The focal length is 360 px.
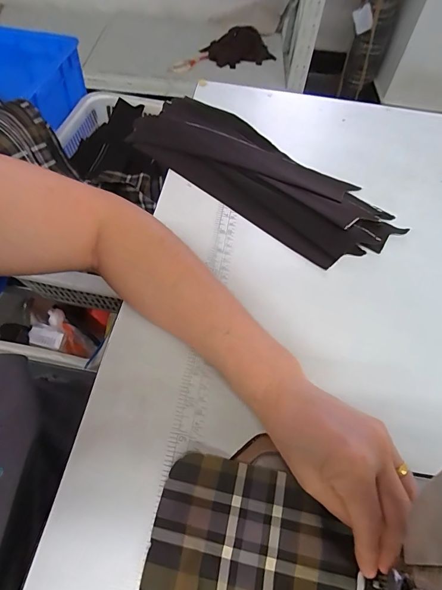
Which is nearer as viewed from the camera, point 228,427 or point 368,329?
point 228,427

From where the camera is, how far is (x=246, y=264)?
0.352m

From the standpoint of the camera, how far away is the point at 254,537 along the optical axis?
230 millimetres

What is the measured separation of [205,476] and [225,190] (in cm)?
28.7

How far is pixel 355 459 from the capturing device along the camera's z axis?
19.8cm

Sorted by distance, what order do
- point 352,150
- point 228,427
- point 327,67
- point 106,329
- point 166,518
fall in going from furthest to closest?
point 327,67, point 106,329, point 352,150, point 228,427, point 166,518

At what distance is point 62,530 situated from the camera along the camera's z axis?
226mm

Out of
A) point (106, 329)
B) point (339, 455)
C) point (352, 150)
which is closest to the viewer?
point (339, 455)

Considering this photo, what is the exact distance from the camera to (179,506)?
0.238 m

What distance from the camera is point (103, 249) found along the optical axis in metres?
0.290

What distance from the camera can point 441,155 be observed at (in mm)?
466

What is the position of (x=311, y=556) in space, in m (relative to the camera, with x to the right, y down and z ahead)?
(0.056, 0.162, 0.223)

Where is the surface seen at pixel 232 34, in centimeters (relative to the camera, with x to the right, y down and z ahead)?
(5.8, -129.2, 178.9)

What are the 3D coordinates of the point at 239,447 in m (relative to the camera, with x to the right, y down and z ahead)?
(0.014, 0.110, 0.261)

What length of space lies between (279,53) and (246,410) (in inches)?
81.37

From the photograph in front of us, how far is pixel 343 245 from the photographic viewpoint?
1.205ft

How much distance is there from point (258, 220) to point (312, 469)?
247 millimetres

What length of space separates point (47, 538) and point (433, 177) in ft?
1.719

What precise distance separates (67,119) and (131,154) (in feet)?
0.473

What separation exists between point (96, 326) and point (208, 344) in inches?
30.18

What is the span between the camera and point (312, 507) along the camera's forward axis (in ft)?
0.772

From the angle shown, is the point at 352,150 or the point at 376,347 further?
the point at 352,150

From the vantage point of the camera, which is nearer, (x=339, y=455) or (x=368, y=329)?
(x=339, y=455)
